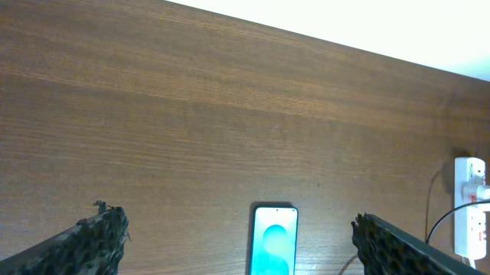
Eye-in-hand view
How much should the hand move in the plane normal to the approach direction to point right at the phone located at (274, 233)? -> The in-plane displacement from the gripper axis to the phone located at (274, 233) amounts to 46 millimetres right and 237 millimetres down.
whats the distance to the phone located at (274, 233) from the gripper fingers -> The fingertips are 323 millimetres from the phone located at (274, 233).
